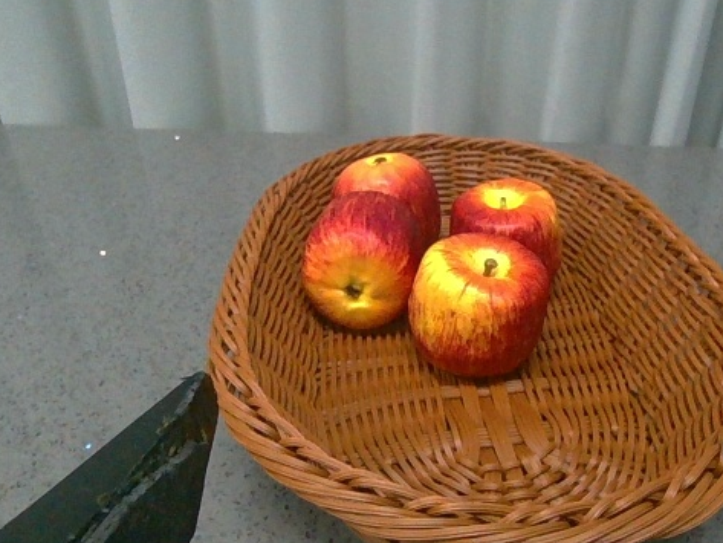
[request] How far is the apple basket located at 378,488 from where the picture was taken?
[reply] approximately 18.4 cm
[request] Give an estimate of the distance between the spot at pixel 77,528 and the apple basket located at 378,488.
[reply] approximately 12.6 cm
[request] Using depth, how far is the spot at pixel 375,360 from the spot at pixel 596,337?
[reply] approximately 12.4 cm
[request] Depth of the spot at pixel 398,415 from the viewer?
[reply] approximately 28.7 cm
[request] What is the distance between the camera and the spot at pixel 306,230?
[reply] approximately 38.4 cm
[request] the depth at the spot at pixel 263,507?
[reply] approximately 26.0 cm
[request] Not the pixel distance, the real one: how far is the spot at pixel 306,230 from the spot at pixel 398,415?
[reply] approximately 14.4 cm
